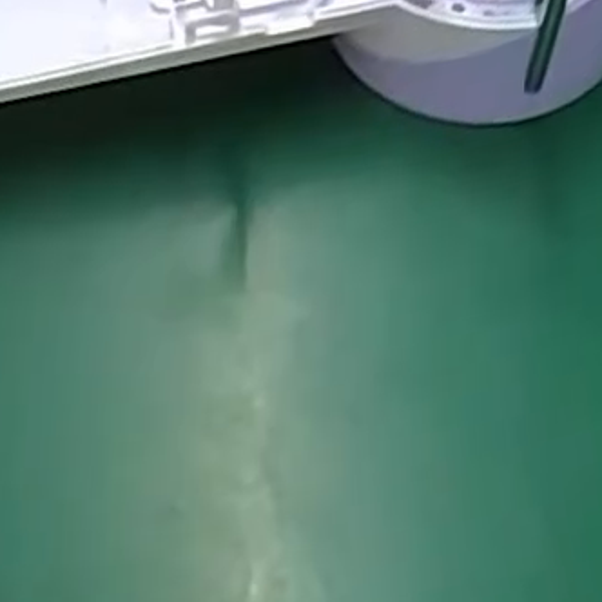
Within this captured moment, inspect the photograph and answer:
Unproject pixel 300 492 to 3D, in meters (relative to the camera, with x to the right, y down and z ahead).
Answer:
(-0.001, 0.056, 0.343)

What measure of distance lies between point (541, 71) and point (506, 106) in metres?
0.011

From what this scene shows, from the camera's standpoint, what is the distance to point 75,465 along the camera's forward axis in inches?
12.79

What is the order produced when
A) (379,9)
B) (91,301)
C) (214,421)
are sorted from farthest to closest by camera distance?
(214,421), (91,301), (379,9)

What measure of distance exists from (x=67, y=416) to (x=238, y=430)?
4.8 cm

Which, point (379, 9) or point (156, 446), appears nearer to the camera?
point (379, 9)

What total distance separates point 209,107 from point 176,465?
0.133m

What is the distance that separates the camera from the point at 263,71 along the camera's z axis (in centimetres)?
22.2

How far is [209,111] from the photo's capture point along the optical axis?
22.9 cm

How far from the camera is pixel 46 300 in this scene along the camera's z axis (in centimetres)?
28.0

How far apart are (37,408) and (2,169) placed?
0.097 metres

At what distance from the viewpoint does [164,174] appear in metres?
0.244

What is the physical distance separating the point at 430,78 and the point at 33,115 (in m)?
0.076

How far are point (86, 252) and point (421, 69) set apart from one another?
92 mm

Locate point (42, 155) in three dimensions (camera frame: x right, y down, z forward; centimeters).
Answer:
(-5.2, -3.0, 23.1)

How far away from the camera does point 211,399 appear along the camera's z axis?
0.315m

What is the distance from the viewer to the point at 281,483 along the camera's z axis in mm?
340

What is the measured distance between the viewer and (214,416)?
320mm

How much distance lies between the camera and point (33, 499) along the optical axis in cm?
33.2

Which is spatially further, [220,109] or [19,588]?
[19,588]

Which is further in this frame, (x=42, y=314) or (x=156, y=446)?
(x=156, y=446)

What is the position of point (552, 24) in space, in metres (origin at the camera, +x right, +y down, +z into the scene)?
(0.045, -0.050, 0.210)

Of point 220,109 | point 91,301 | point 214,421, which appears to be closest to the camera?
point 220,109
